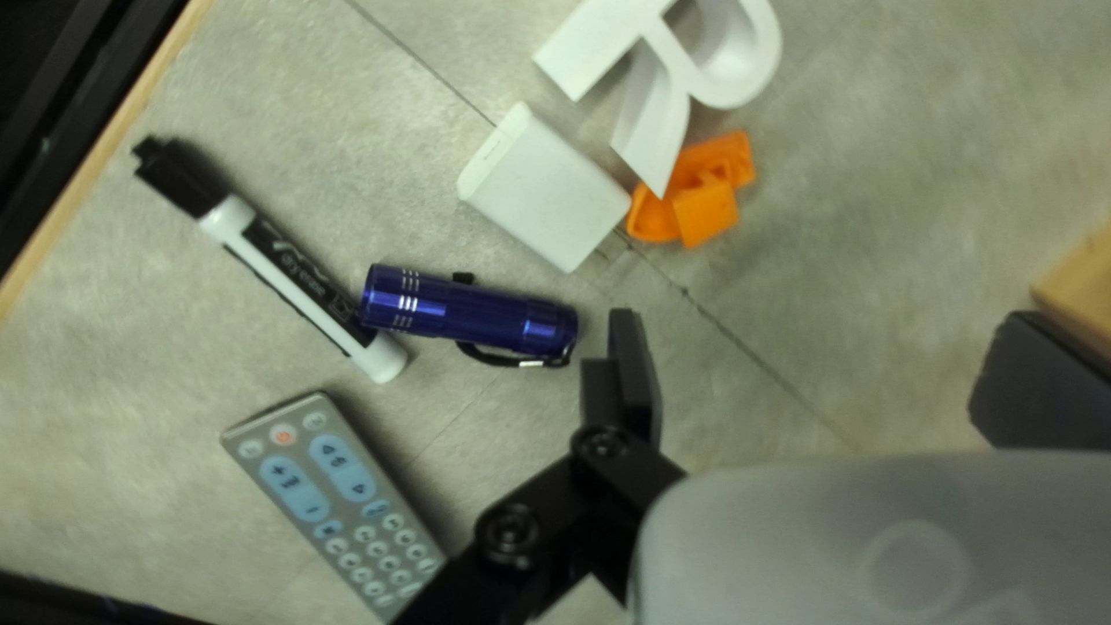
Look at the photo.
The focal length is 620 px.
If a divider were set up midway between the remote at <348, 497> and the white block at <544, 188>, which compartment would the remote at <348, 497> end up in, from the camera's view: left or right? Left.
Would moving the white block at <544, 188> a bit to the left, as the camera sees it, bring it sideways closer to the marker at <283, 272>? Yes.
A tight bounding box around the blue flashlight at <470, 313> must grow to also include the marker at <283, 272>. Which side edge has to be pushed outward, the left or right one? Left.
